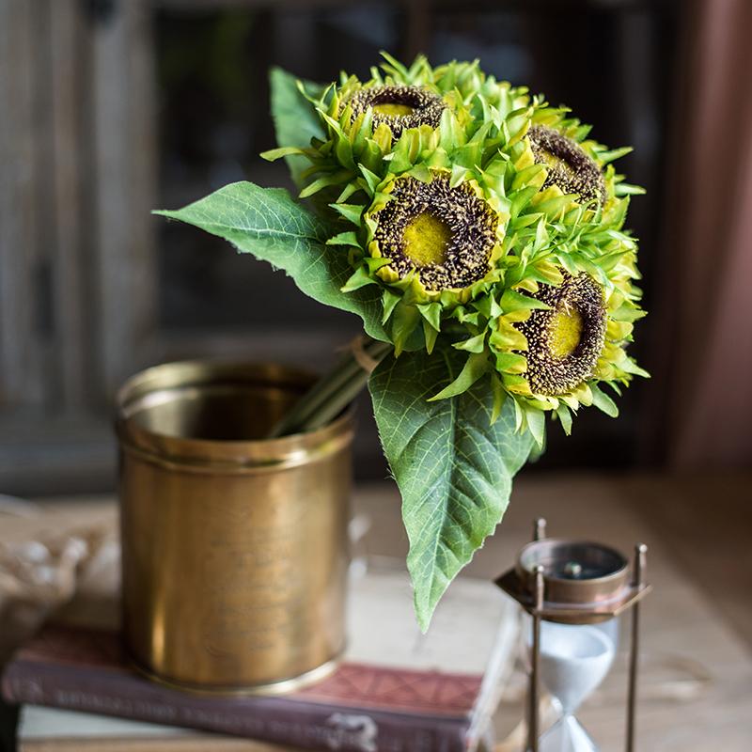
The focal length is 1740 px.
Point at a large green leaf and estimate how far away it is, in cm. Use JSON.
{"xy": [445, 463], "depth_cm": 68.4}
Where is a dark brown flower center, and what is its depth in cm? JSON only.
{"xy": [437, 232], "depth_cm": 65.7}
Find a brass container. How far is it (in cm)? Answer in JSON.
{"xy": [229, 528], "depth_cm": 76.5}
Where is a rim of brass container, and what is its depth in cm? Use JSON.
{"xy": [220, 448], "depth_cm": 75.2}
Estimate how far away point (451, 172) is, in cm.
65.4
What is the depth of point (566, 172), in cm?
68.6
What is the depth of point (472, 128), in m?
0.671
